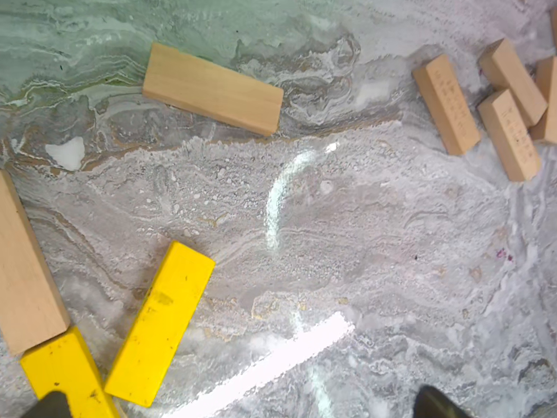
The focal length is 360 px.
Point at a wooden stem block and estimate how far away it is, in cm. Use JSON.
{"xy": [434, 78], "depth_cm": 28.2}
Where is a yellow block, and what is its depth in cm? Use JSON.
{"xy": [146, 355], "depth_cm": 21.1}
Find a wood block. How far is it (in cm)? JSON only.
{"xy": [188, 83], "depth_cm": 22.0}
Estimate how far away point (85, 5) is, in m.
0.215
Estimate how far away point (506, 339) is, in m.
0.326
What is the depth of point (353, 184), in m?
0.274
